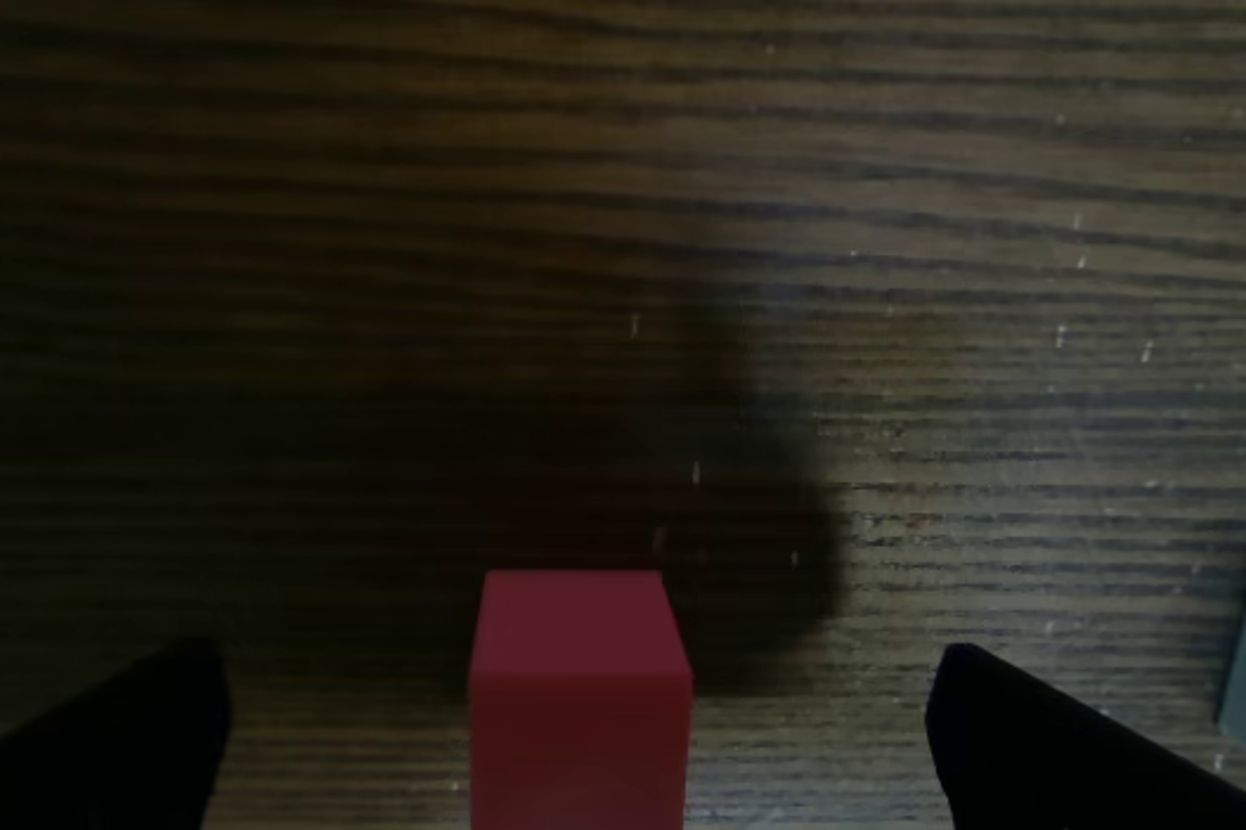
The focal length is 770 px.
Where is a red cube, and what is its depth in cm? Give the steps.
Position in the image: (578, 660)
Edges: (471, 701), (691, 701)
Size in the image = 691 - 471 = 220 px
Real size ~ 2.4 cm
Depth = focal length * real size / size in the image = 770 * 2.4 / 220 = 8.4 cm
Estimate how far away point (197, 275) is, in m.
0.103
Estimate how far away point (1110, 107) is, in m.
0.101
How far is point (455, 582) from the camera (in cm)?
11.3
